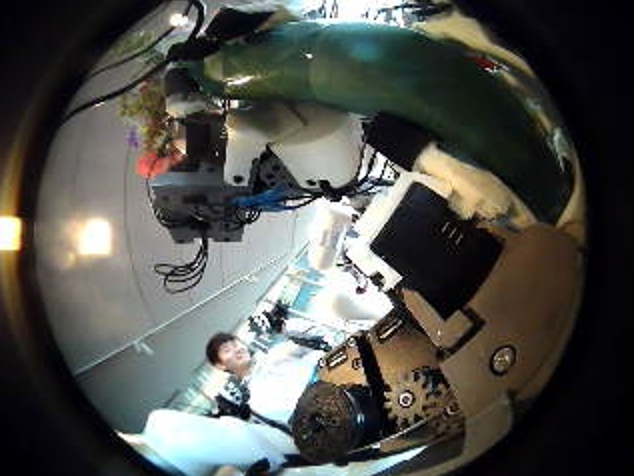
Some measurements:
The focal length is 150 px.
Point column 217, row 325 lies at roughly 5.8 feet from the camera.
Of point column 189, row 323 and point column 237, row 289, the one nearer the lens is point column 189, row 323.
Point column 217, row 277 is more remote from the camera than point column 279, row 171 by 5.3 feet.
Measured in 3D, the distance from point column 189, row 323 to point column 289, row 143 is 7.3 feet.
From where the picture was taken, point column 289, row 143 is about 0.2 feet away.
The z-distance from the camera to point column 219, row 265 is 5.5 feet.
